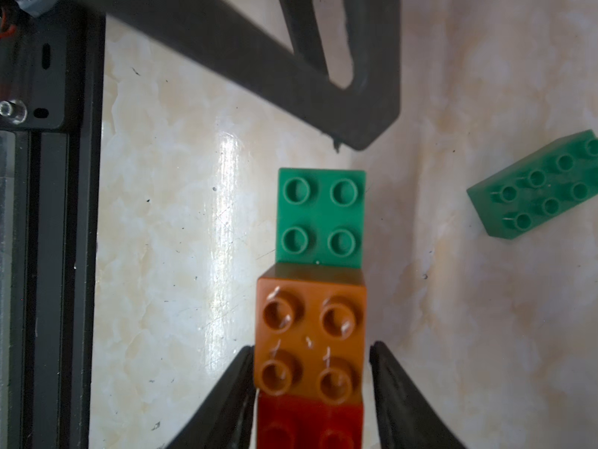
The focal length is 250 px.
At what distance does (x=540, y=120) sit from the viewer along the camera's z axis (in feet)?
0.48

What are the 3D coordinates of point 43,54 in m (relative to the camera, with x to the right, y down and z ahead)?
(-0.171, -0.107, 0.178)

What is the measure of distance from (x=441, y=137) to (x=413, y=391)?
14.1 centimetres

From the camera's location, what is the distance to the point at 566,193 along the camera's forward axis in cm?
12.8

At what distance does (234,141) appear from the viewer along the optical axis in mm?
172

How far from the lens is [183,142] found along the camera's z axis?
6.96 inches

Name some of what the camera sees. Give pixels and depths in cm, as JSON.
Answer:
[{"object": "orange brick", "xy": [310, 311], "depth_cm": 7.5}]

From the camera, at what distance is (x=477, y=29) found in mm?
148

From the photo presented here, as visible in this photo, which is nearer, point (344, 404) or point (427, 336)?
point (344, 404)

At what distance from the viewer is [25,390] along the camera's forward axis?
0.20m

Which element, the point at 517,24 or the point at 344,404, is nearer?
the point at 344,404

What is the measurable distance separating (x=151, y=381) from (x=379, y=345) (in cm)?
17.6

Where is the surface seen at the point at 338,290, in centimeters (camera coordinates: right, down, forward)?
(1.2, 1.8, 7.3)

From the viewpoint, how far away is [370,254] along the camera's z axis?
0.16 metres

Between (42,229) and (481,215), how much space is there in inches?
11.85

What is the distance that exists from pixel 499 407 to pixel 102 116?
326 mm

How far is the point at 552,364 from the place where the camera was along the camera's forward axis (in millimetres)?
153

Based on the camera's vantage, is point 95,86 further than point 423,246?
Yes
